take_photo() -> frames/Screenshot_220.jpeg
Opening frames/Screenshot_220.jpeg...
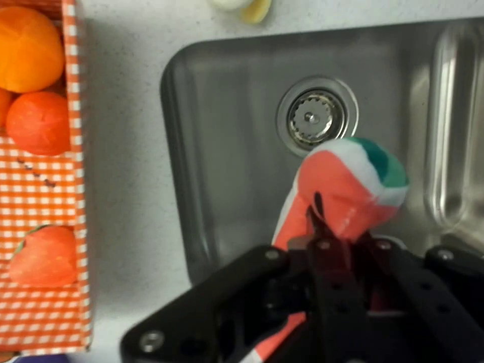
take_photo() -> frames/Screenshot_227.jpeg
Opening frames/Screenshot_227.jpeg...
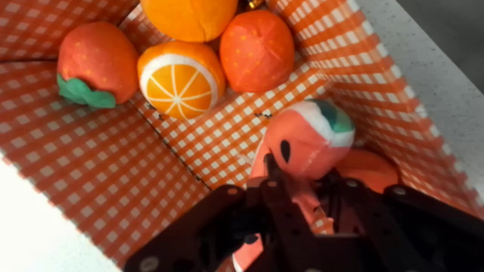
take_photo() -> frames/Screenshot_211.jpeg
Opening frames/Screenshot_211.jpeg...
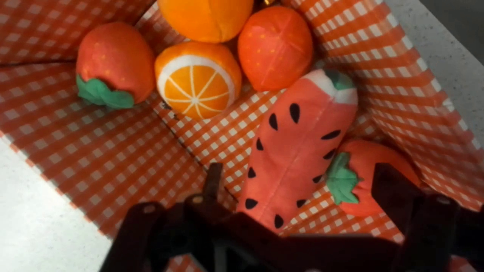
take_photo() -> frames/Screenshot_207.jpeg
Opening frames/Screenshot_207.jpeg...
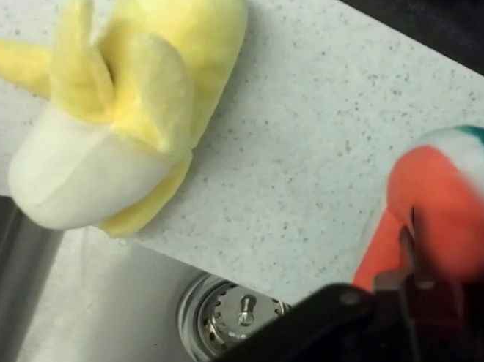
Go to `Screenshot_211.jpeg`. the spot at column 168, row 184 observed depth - 20.4 centimeters
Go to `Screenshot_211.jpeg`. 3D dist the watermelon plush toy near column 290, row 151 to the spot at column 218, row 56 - 7.3 centimeters
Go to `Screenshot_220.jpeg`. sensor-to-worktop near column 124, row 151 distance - 34.2 centimeters
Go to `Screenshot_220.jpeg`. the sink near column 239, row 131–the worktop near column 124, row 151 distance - 16.5 centimeters
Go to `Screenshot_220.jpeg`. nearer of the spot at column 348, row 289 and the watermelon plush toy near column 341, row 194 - the spot at column 348, row 289
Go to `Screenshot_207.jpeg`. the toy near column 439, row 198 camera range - 14.1 centimeters
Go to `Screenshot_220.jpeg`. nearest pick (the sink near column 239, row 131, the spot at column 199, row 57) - the spot at column 199, row 57
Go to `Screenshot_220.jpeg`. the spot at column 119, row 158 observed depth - 34.4 centimeters
